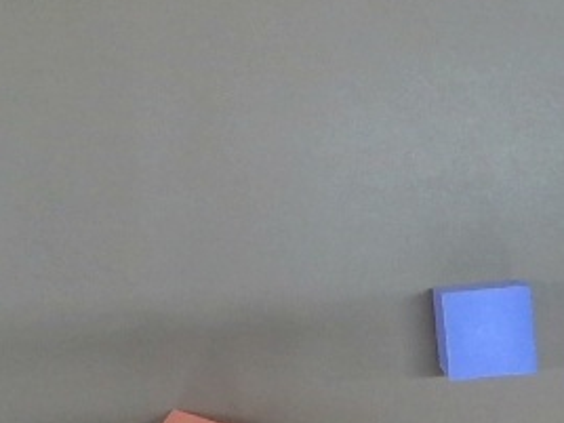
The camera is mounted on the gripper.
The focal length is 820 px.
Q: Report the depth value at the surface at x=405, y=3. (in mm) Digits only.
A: 594
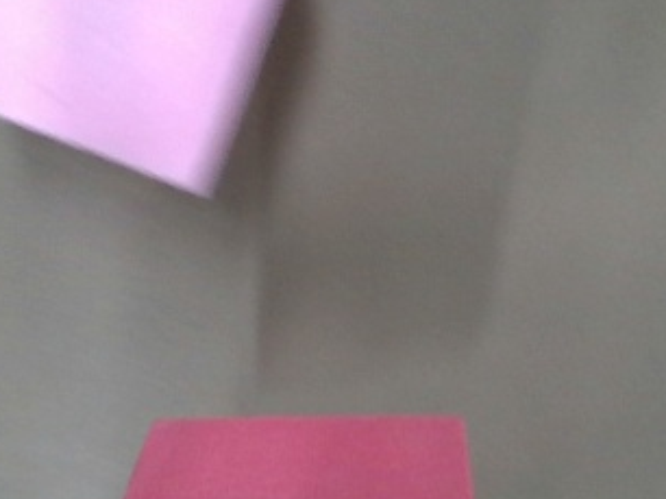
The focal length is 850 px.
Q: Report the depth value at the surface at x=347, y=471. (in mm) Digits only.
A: 136
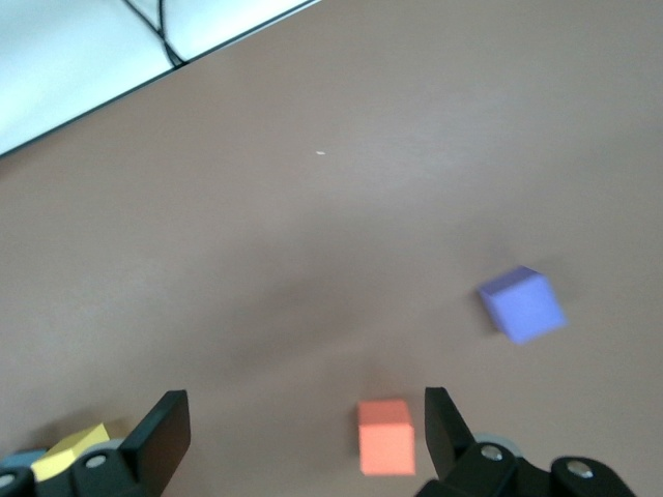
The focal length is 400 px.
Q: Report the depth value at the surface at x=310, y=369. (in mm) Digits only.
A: 523
